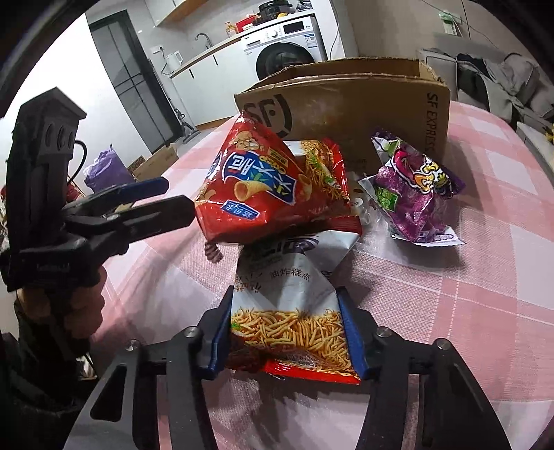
<question>Pick the nearer of the white noodle-snack bag seen at (291,305) and the purple bag seen at (416,187). Tell me briefly.</question>
<answer>The white noodle-snack bag, it seems.</answer>
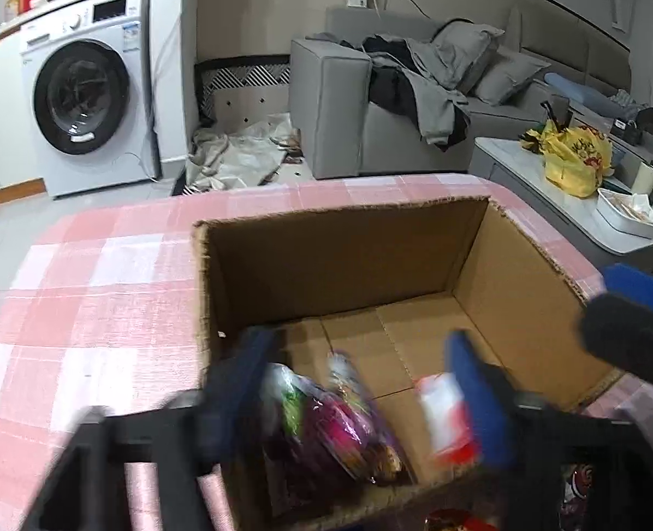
<question>Pick the nearer of the table seen at (95,295) and point (82,347). Tell me briefly.</question>
<answer>Point (82,347), it seems.</answer>
